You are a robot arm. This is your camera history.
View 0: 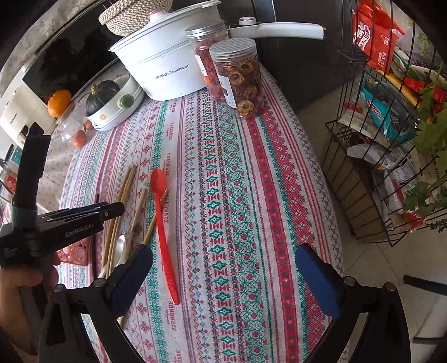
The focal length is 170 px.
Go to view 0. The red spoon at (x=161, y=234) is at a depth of 7.9 inches.
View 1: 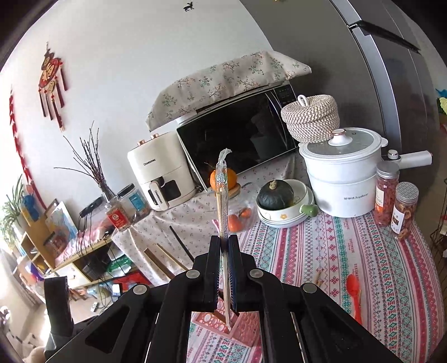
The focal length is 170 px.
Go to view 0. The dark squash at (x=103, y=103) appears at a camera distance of 10.9 inches.
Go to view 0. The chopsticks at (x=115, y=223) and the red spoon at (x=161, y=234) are 4.0 inches apart.
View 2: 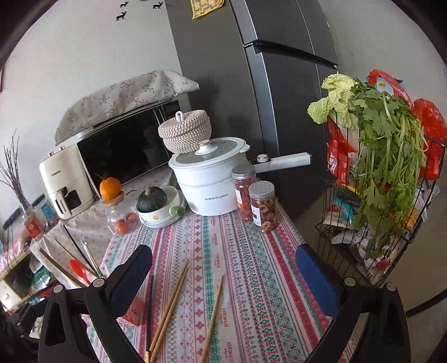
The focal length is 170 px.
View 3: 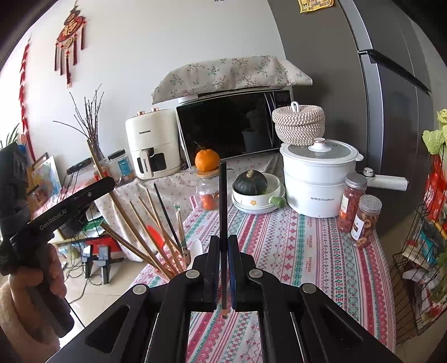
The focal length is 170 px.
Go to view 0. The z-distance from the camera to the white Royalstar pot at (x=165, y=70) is 8.8 inches.
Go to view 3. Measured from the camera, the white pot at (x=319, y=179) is 14.4 inches away.
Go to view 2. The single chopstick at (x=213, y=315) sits 10.3 inches from the camera.
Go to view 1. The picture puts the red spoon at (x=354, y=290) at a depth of 8.3 inches.
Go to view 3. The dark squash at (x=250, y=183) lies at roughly 19.5 inches from the camera.
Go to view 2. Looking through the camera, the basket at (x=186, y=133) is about 18.2 inches away.
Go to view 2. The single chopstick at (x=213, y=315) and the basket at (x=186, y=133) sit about 17.9 inches from each other.
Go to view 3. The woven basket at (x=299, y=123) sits 15.6 inches from the camera.
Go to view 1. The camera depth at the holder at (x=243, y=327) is 7.9 inches.
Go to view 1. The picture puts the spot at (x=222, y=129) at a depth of 21.4 inches.
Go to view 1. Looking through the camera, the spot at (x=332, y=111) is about 12.9 inches away.
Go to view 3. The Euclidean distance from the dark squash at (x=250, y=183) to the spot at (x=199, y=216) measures 7.8 inches.
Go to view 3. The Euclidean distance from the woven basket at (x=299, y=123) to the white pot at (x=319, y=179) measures 6.2 inches.
